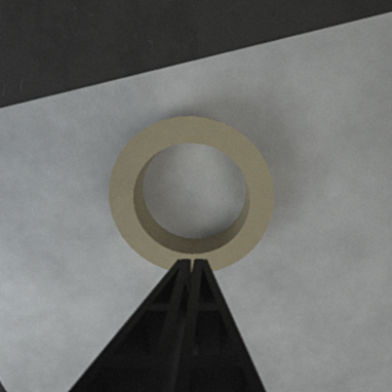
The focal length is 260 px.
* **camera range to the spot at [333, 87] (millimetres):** 164
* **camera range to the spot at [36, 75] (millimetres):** 178
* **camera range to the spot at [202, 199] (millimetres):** 193
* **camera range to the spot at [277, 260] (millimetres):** 204
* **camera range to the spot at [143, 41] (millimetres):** 167
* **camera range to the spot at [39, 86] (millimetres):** 180
